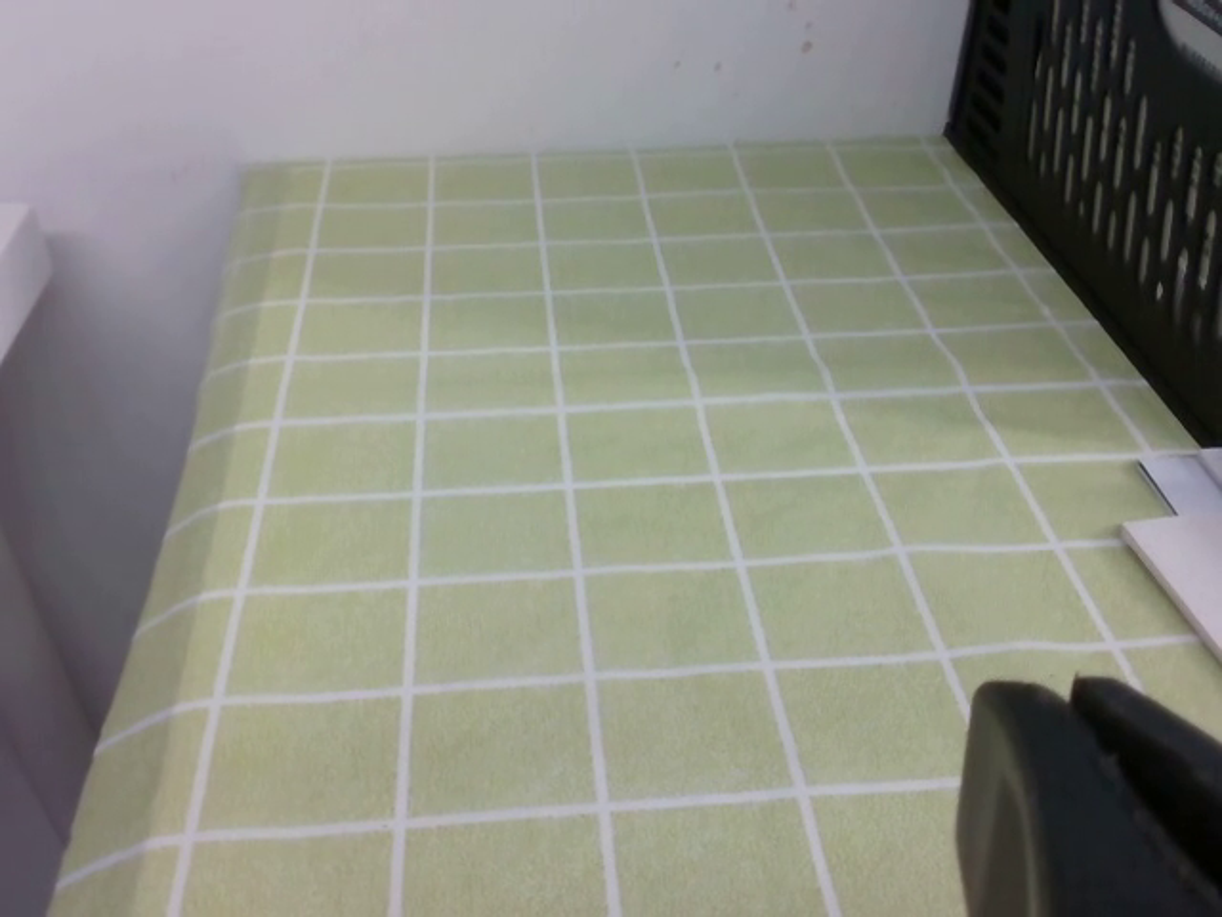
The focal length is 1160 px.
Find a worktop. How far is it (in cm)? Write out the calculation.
Position in the image: (573, 478)
Edge pixels: (168, 530), (1108, 530)
Span in pixels = 1108 - 168 = 940 px
Actual span ≈ 28.1 cm
Depth = focal length · actual span / span in pixels = 1160 · 28.1 / 940 = 34.7 cm
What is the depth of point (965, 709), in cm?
29.5
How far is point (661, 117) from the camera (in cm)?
55.6
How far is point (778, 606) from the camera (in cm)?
32.1
